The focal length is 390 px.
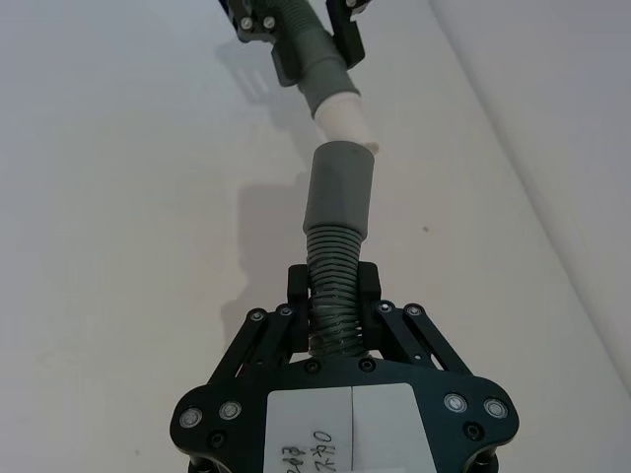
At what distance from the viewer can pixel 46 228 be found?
0.223 meters

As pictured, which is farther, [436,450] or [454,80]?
[454,80]

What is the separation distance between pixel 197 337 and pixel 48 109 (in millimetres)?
177

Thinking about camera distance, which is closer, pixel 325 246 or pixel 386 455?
pixel 386 455

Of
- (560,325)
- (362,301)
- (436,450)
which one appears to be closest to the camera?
(436,450)

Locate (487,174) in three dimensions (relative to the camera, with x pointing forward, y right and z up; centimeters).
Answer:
(38.6, 17.0, 6.2)

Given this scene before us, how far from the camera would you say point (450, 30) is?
439mm

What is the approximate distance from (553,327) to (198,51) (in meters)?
0.383

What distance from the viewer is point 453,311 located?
1.019 ft

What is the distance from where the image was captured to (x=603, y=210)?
391mm

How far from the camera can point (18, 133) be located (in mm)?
237

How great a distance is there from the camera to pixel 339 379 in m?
0.104

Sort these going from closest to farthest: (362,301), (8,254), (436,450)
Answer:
(436,450) → (362,301) → (8,254)

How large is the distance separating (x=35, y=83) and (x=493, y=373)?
0.385 m

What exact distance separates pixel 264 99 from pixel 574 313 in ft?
1.122

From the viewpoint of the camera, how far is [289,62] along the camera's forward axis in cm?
17.2

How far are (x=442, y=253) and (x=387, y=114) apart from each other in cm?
14.0

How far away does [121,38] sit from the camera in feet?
0.924

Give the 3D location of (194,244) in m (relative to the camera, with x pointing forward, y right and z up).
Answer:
(0.245, -0.078, -0.005)

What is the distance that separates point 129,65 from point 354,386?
0.280 meters

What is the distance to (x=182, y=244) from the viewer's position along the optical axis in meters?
0.243

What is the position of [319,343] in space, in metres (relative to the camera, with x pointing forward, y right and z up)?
(0.146, 0.001, -0.040)

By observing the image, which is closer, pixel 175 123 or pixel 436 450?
pixel 436 450
